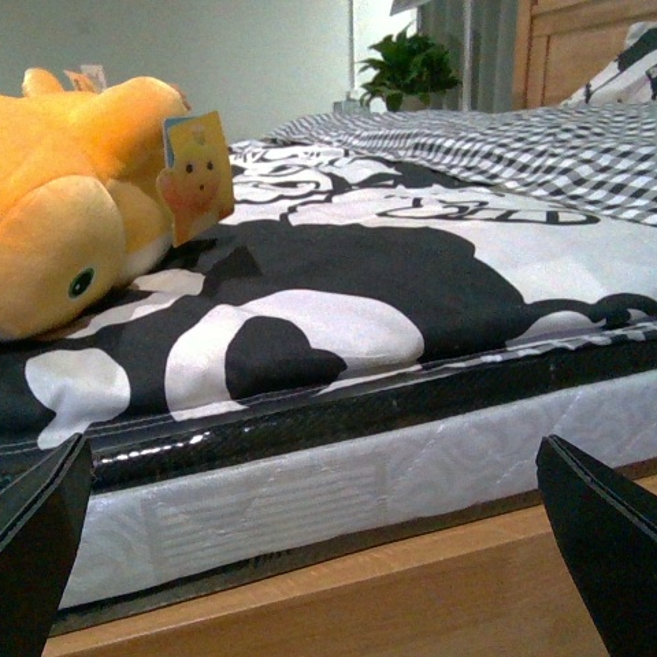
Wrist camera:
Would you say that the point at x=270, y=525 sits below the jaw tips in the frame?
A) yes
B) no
A

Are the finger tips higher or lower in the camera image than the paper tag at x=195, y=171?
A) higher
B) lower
B

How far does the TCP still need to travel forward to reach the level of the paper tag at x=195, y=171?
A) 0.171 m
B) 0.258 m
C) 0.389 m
B

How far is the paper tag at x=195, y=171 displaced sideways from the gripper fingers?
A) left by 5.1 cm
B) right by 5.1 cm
A

